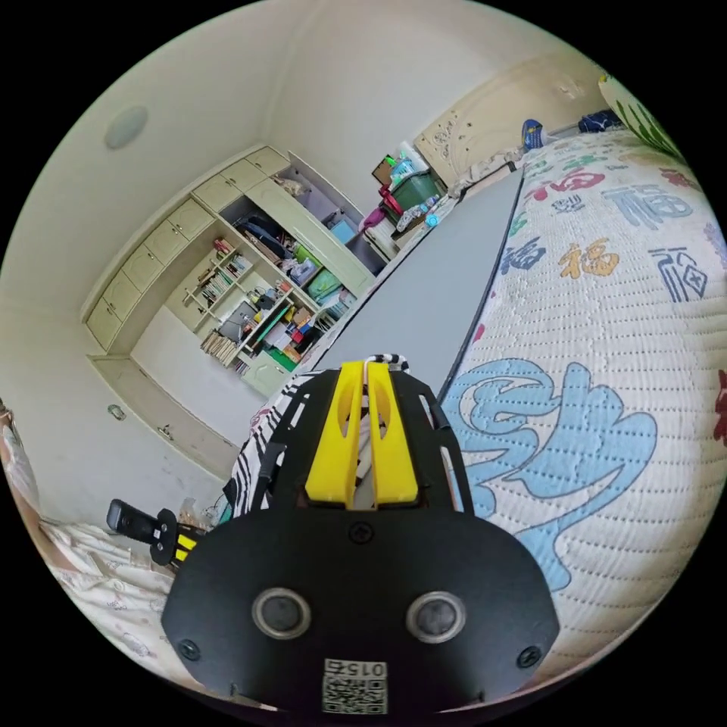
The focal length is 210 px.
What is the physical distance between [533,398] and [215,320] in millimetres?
4351

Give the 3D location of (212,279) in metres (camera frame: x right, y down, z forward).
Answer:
(-2.722, -1.658, 3.175)

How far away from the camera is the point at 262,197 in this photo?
9.120ft

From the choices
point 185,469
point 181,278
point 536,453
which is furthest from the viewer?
point 181,278

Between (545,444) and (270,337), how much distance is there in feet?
12.46

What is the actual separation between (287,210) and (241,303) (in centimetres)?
184.5

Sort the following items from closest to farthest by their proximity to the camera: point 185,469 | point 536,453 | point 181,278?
1. point 536,453
2. point 185,469
3. point 181,278

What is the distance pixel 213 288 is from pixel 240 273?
1.885 ft

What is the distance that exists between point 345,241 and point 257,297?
1909mm

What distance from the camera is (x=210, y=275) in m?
3.10

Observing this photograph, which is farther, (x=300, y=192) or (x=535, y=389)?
(x=300, y=192)

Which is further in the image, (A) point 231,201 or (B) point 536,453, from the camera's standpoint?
(A) point 231,201

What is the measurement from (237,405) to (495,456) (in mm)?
4282

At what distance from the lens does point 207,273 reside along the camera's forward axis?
3092mm

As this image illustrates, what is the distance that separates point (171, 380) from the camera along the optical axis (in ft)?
9.88

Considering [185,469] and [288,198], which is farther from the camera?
[288,198]

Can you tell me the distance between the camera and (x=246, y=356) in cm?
306.9

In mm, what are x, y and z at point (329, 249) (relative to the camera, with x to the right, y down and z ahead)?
(-530, -2069, 3347)

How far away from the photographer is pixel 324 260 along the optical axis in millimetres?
3337

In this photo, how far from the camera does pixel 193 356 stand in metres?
3.23

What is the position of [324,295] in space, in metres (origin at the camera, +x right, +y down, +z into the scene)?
(-0.613, -1.256, 3.495)

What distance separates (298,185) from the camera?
10.092 feet

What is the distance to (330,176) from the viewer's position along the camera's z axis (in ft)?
9.02
